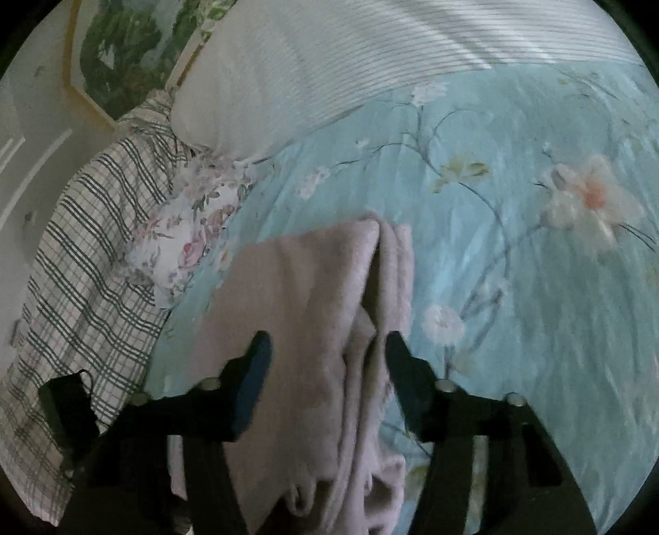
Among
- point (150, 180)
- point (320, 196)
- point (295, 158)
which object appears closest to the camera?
point (320, 196)

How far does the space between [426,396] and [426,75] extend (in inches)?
17.58

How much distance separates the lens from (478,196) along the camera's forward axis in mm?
203

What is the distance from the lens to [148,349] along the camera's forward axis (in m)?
0.474

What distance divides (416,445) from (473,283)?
124 millimetres

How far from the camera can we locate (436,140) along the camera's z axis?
261 mm

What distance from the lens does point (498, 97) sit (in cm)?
21.6

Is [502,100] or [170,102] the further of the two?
[170,102]

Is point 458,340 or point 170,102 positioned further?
point 170,102

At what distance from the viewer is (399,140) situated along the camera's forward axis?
30.1 centimetres

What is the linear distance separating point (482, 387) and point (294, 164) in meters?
0.473

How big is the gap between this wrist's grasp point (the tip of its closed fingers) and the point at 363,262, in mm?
66

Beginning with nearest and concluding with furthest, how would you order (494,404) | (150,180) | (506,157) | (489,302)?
(494,404), (489,302), (506,157), (150,180)

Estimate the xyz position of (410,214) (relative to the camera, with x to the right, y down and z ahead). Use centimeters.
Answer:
(8.4, -5.7, 24.2)

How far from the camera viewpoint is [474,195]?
205 mm

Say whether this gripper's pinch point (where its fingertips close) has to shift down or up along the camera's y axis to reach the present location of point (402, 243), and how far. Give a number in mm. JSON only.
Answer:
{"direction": "up", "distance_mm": 57}

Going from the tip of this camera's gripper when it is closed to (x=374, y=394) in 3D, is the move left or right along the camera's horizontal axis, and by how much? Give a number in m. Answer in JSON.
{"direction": "right", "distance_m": 0.027}

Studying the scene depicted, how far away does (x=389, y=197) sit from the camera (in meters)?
0.272

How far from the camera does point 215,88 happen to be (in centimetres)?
43.1

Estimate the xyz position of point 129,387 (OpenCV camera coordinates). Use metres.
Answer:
(-0.445, 0.262, 0.396)

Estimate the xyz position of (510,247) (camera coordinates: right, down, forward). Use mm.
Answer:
(146, -18, 163)

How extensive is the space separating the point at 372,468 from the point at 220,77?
67.2 cm

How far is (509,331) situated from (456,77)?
0.380 metres

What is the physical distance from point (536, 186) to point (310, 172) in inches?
13.64

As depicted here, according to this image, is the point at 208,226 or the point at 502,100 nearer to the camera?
the point at 502,100

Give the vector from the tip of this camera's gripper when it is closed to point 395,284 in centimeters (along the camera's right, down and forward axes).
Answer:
(4.6, -2.7, 4.0)

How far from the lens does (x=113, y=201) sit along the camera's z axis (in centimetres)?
47.0
